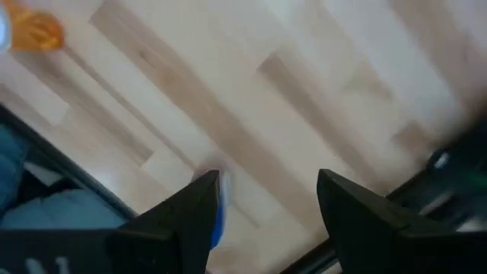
**From where the fingers are now, what move reaches the orange bottle seen at (33, 27)? Give all three directions. In m, please.**
0.220 to the left / 0.073 up / 0.165 forward

